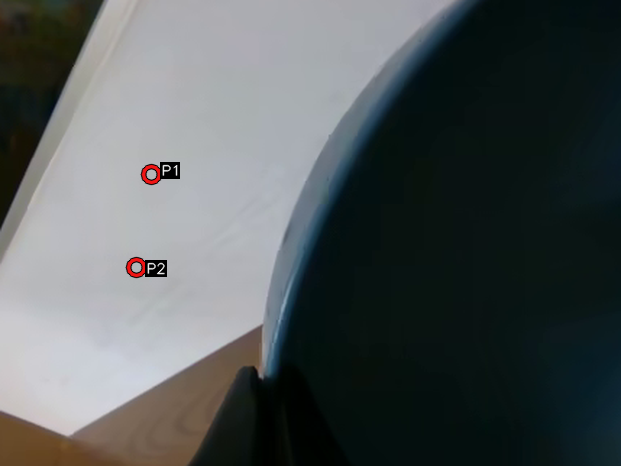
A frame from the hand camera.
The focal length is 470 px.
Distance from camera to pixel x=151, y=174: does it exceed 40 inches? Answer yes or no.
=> No
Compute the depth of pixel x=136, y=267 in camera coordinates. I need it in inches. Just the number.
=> 24.2
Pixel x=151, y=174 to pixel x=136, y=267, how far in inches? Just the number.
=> 7.0
